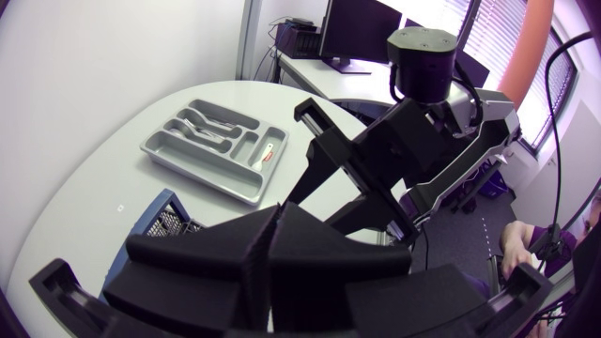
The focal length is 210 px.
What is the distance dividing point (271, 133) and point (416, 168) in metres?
0.573

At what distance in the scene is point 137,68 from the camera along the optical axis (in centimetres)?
56.6

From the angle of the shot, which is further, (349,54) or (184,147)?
(349,54)

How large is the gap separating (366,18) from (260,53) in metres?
0.756

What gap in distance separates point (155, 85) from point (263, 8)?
0.883 meters

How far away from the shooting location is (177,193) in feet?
1.517

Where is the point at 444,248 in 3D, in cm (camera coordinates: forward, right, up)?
(128.3, 125.1, -77.8)

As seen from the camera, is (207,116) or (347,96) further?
(347,96)

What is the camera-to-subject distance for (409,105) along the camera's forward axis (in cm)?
11.6

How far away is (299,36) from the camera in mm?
1180

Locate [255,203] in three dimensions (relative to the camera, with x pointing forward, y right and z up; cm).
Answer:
(46.3, -8.0, -11.2)

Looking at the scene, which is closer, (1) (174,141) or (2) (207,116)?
(1) (174,141)

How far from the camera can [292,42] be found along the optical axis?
121.7 centimetres

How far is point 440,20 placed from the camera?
1501mm

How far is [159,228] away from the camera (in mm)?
283

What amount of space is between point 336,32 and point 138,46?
1.018m

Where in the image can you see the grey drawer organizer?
(211, 149)

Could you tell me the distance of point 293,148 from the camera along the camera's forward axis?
661 millimetres
